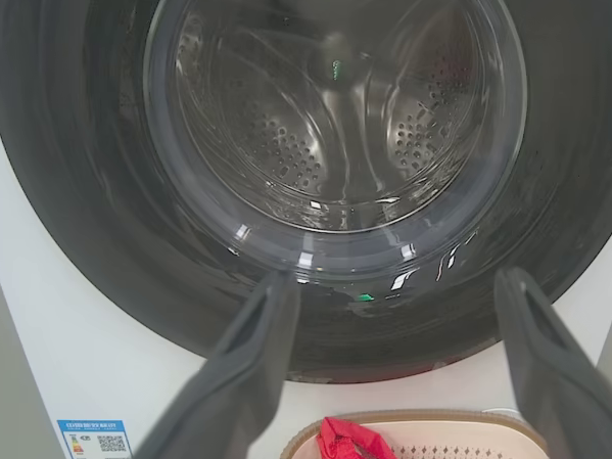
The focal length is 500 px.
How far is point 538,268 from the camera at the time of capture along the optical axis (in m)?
0.415

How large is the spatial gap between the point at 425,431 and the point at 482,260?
0.219 metres

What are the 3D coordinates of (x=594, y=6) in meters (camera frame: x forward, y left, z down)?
(0.325, -0.204, -0.160)

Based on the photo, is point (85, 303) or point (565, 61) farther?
point (85, 303)

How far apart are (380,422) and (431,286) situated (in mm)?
182

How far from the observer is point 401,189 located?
0.472 m

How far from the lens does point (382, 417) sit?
1.777 ft

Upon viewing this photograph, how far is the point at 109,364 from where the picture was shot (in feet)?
1.758

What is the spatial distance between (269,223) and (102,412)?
28.3cm

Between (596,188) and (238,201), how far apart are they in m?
0.312

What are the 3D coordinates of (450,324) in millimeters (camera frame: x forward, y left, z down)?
(448, -134, 89)

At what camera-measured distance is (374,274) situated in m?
0.476

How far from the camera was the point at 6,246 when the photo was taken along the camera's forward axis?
18.47 inches

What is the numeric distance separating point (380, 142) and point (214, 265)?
18.6cm

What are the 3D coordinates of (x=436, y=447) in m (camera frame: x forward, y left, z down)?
(0.544, -0.148, 0.249)

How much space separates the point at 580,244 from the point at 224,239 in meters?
0.317

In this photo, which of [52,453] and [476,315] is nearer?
[476,315]

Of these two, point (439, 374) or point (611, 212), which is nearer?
point (611, 212)

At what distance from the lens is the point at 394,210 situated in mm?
478

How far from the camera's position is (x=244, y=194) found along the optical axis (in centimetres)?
46.9

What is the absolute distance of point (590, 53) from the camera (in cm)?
34.6
